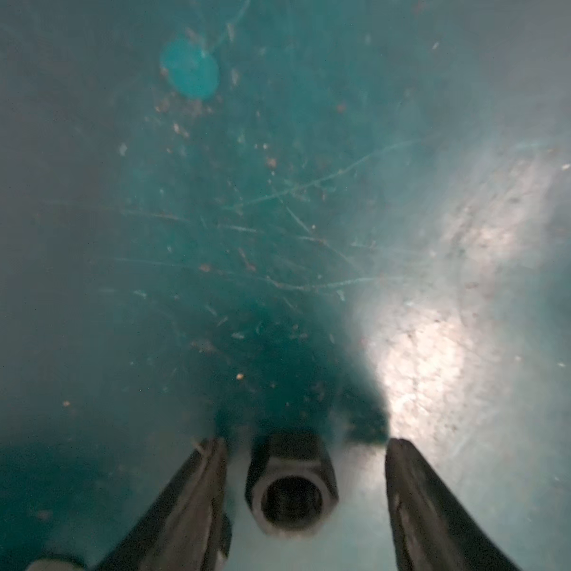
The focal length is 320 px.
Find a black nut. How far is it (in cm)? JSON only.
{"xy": [290, 486], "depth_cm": 9.5}
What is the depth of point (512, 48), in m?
0.08
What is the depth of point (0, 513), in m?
0.10
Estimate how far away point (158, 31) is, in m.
0.07
